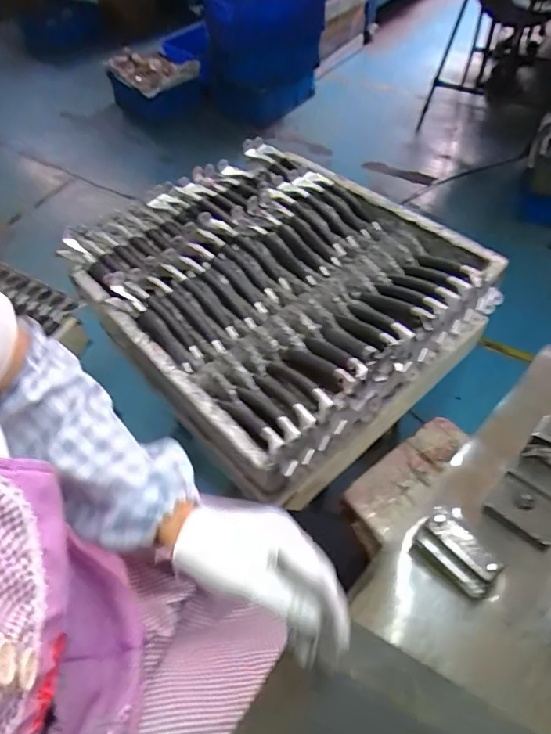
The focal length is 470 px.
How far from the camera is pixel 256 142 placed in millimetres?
989

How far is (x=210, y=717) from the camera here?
443 millimetres

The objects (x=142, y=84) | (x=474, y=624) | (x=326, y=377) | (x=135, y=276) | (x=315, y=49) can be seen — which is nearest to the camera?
(x=474, y=624)

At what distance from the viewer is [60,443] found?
1.279 ft

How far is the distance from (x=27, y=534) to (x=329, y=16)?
2590mm

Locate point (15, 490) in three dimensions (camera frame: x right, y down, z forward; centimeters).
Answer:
(-15.7, 7.4, 28.7)

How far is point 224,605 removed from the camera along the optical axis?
1.802 ft

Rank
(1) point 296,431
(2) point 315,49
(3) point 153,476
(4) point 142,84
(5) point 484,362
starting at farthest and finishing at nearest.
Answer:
(4) point 142,84 > (2) point 315,49 > (5) point 484,362 > (1) point 296,431 > (3) point 153,476

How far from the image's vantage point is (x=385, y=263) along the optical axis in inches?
33.11

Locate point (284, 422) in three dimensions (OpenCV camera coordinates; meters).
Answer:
(0.012, 0.072, 0.611)

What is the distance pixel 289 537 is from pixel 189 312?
1.703 ft

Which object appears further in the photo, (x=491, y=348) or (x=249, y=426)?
(x=491, y=348)

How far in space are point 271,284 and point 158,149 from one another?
2.07 meters

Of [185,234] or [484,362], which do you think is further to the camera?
[484,362]

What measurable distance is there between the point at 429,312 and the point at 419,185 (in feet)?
5.51

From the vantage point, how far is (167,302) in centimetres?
78.2

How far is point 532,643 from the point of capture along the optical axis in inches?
16.03

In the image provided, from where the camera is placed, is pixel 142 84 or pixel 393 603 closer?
pixel 393 603

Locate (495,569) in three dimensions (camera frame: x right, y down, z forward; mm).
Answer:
(182, 168, 396)

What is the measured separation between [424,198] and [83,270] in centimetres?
171.3

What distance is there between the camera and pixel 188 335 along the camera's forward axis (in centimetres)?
76.9

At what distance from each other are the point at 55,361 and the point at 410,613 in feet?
1.30

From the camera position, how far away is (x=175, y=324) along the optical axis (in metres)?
0.77
